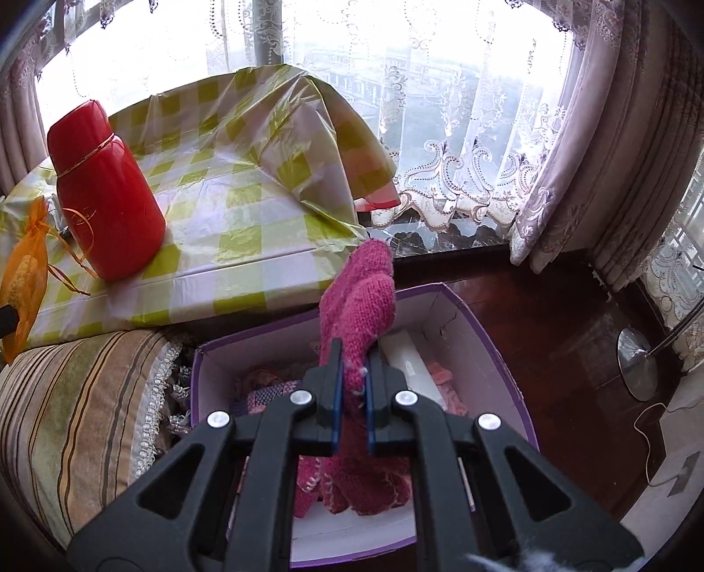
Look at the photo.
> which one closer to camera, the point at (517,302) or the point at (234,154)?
the point at (234,154)
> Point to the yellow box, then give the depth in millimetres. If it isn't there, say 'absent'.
absent
